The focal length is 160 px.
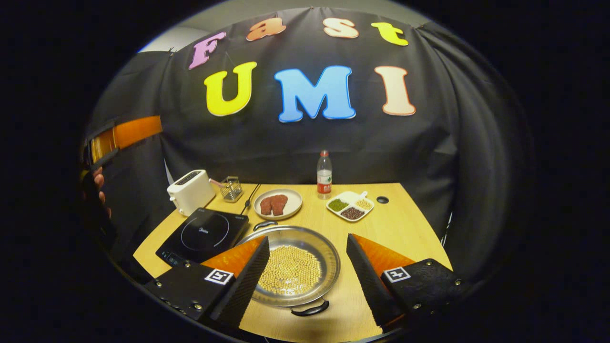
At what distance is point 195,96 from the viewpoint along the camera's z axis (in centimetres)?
54.5

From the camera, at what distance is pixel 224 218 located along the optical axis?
0.470m

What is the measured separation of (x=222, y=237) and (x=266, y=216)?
19.2 cm

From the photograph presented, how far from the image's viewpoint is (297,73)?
54.5 centimetres

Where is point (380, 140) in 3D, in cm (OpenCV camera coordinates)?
(34.6, -18.4, 63.2)

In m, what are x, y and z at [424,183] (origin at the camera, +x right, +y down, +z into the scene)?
(0.637, 0.051, 0.641)

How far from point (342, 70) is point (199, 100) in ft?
2.383

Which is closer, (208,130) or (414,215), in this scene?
(414,215)

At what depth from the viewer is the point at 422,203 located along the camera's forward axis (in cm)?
66.2

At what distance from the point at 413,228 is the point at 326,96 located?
68.8 cm

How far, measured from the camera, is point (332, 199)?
2.041ft

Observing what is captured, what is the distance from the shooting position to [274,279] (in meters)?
0.299

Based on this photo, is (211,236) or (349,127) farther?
(349,127)

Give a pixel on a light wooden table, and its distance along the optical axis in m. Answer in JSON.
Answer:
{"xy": [405, 224], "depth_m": 0.436}

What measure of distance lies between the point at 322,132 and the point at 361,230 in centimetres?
48.7

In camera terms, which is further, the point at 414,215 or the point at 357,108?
the point at 357,108

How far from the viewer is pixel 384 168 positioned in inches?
27.10

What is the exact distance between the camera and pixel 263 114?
2.139 feet
